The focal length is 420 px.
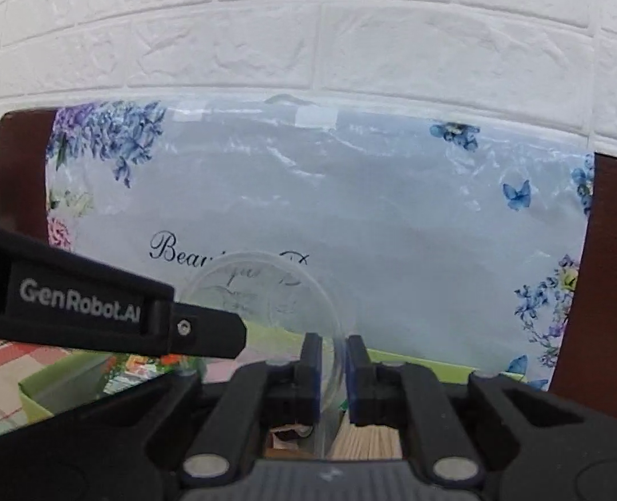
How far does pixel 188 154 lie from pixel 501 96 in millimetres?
233

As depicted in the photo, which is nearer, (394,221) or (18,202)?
(394,221)

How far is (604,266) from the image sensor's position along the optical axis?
226 mm

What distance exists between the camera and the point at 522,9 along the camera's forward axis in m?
0.231

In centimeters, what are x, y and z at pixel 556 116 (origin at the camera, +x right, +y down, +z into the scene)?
(16.4, -8.9, 24.0)

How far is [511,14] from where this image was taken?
23.5 centimetres

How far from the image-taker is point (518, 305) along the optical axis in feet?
0.822

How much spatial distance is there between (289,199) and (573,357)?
0.227 meters

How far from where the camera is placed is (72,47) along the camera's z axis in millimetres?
380

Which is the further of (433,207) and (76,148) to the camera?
(76,148)

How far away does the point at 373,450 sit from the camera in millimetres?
215

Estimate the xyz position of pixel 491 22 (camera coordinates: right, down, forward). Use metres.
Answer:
(0.124, -0.156, 0.241)

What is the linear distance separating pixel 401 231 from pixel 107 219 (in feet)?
0.860

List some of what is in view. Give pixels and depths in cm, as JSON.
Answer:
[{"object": "white brick-pattern wall", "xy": [358, 14], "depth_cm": 27.3}]

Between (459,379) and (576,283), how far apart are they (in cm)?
10.1

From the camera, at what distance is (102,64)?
1.205 feet

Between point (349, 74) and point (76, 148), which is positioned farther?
point (76, 148)

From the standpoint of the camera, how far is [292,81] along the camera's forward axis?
302mm
